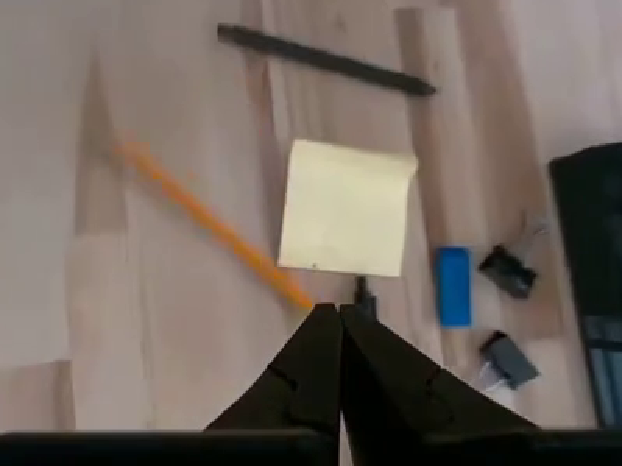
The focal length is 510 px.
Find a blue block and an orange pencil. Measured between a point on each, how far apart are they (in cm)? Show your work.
Blue block: pixel (451, 256), depth ≈ 31.8 cm
Orange pencil: pixel (278, 279), depth ≈ 30.5 cm
Difference in the image plane ≈ 10.9 cm
Depth difference = 31.8 − 30.5 = 1.3 cm
Distance = √(difference in the image plane² + depth difference²) = √(10.9² + 1.3²) = 11.0 cm
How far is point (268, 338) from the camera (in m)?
0.300
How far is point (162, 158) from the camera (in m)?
0.302
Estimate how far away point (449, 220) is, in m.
0.327
